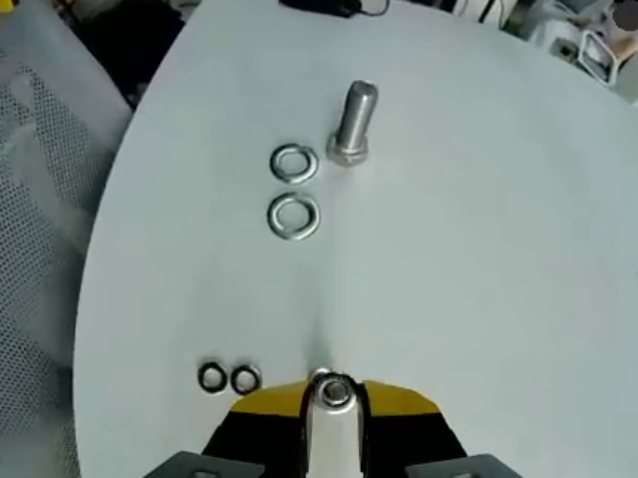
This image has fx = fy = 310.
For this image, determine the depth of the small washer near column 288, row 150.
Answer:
Roughly 22.9cm from the viewpoint.
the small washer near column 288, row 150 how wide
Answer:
About 3.5cm across.
